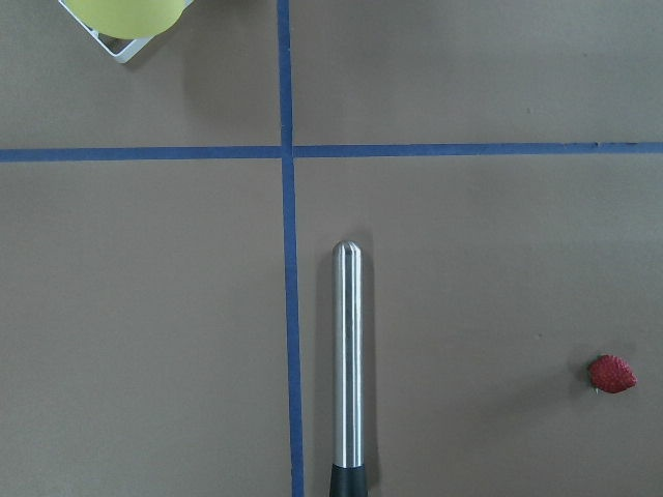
Measured along its longest side, the metal rod at pixel (348,409) is about 173 mm.
To fit around the metal rod at pixel (348,409), the fingers should spread 21 mm.
